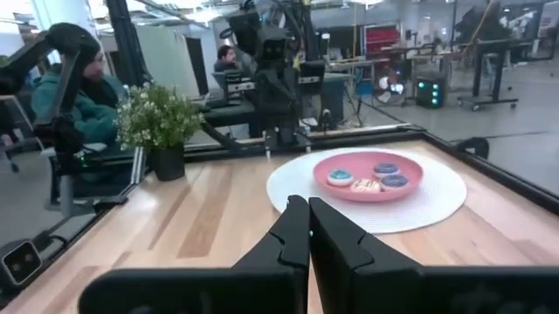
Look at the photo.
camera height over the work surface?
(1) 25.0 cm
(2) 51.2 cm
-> 1
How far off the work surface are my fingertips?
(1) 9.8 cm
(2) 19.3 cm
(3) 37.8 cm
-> 2
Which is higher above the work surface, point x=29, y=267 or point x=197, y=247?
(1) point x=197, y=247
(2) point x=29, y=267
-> 2
